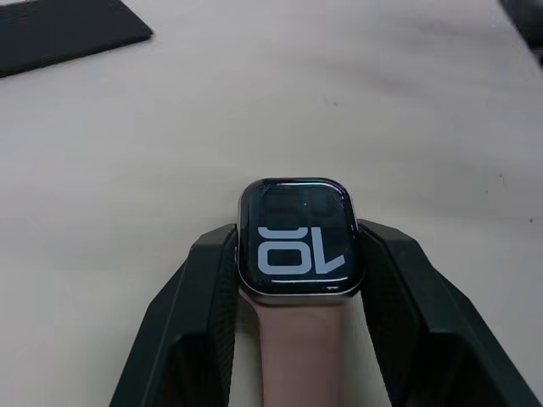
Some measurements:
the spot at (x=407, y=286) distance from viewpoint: 6.4 cm.
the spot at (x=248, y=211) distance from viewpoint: 10.0 cm.
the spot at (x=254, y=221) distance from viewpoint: 9.6 cm.
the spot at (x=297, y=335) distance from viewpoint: 8.5 cm.
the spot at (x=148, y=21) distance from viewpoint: 20.4 cm.
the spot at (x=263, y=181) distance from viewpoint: 10.7 cm.
